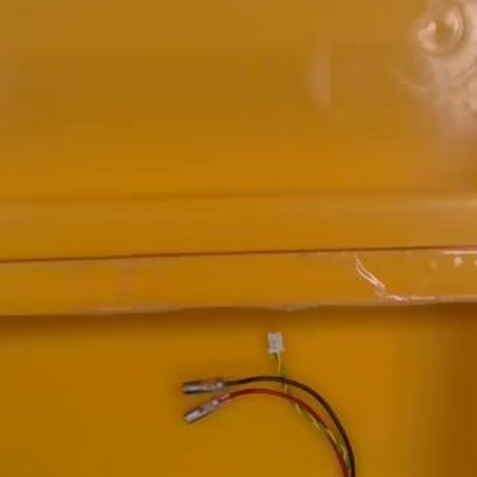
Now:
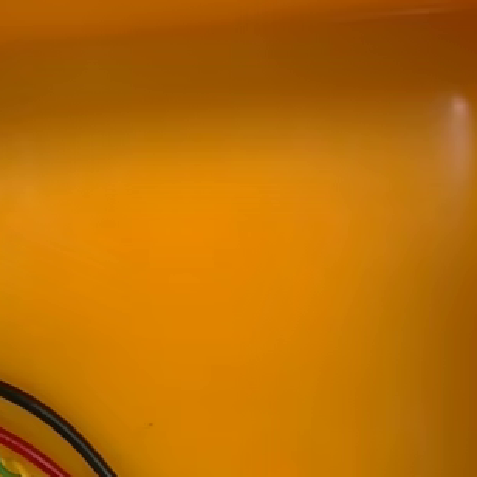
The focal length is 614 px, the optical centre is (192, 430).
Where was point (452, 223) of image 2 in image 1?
[454, 352]
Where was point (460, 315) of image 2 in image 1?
[455, 378]
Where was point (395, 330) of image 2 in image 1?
[435, 382]
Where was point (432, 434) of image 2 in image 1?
[445, 415]
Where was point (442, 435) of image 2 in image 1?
[448, 415]
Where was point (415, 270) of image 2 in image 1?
[442, 364]
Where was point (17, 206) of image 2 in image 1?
[330, 341]
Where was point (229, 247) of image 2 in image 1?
[389, 355]
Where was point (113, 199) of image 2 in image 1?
[358, 340]
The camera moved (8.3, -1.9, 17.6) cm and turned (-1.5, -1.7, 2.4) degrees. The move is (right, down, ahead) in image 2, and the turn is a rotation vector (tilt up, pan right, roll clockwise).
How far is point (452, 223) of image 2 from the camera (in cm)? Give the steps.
In image 1: (454, 352)
Lens distortion: small
Corrected for the turn = (454, 352) rotated by (1.5, 1.7, -2.4) degrees = (473, 323)
Parallax in y = 323 - 223 = 100 px
Pixels from centre = 323 - 430 = -107 px
Depth = (focal length × move down - pixels from centre × move ahead) / parallax = (614 × (-1.9) - (-107) × 17.6) / 100 = (-1166.6 - (-1883.2)) / 100 = 716.6 / 100 = 7.2 cm
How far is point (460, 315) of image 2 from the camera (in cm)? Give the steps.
In image 1: (455, 378)
Lens distortion: small
Corrected for the turn = (455, 378) rotated by (1.5, 1.7, -2.4) degrees = (475, 349)
Parallax in y = 349 - 315 = 34 px
Pixels from centre = 349 - 430 = -81 px
Depth = (focal length × move down - pixels from centre × move ahead) / parallax = (614 × (-1.9) - (-81) × 17.6) / 34 = (-1166.6 - (-1425.6)) / 34 = 259 / 34 = 7.6 cm
